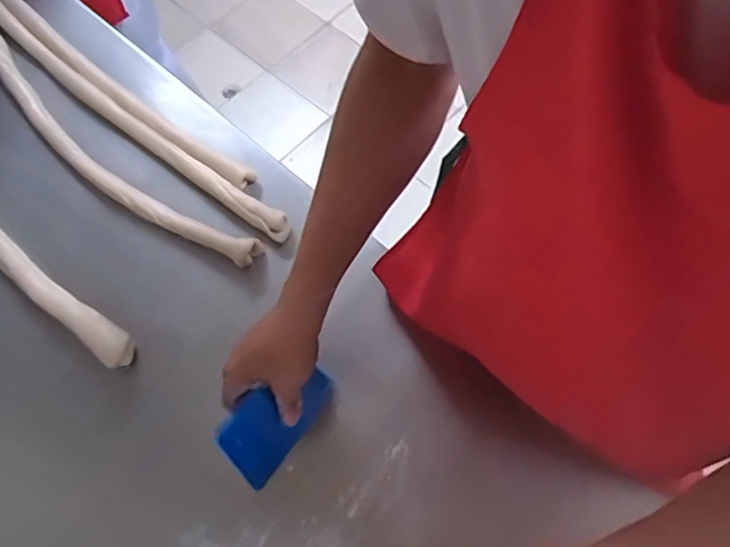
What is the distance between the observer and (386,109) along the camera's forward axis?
0.462 meters

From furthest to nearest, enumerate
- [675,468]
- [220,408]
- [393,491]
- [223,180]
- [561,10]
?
[223,180] > [220,408] > [393,491] > [675,468] > [561,10]

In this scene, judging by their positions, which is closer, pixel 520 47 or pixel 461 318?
pixel 520 47

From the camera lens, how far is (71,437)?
2.308 ft

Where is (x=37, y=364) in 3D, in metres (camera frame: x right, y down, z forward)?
(-0.407, 0.113, 0.731)

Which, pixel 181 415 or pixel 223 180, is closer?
pixel 181 415

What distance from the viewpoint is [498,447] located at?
0.591 meters

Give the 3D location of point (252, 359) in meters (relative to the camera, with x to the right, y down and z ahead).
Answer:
(-0.103, 0.078, 0.530)

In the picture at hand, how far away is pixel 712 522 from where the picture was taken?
1.183ft

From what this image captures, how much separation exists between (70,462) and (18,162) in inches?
16.21

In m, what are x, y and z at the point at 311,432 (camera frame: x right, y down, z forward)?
(-0.056, 0.168, 0.610)

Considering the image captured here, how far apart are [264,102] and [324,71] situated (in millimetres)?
227

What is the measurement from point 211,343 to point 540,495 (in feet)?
1.302

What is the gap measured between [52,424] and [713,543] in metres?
0.694

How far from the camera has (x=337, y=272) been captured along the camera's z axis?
1.716 feet

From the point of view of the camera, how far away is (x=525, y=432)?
1.934 ft

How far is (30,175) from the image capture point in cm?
80.6

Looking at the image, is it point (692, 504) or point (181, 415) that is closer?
point (692, 504)

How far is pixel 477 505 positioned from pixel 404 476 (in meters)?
0.078

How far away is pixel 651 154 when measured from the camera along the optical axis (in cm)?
22.0

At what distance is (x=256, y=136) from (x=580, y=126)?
5.408 ft

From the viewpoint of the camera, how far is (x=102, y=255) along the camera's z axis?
822 millimetres

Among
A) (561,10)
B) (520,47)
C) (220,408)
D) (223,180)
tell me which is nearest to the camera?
(561,10)
